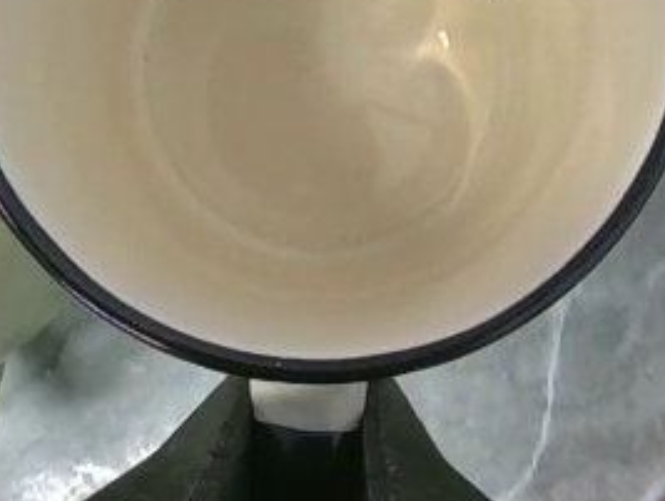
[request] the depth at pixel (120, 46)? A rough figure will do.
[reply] 13 centimetres
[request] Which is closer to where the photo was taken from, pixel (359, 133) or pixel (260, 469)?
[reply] Pixel (260, 469)
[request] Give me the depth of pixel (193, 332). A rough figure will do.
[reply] 11 centimetres
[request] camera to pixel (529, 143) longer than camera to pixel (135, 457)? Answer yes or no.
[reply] No
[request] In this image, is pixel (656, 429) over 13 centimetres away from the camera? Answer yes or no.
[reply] Yes
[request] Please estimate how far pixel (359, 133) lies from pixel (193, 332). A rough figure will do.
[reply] 4 centimetres
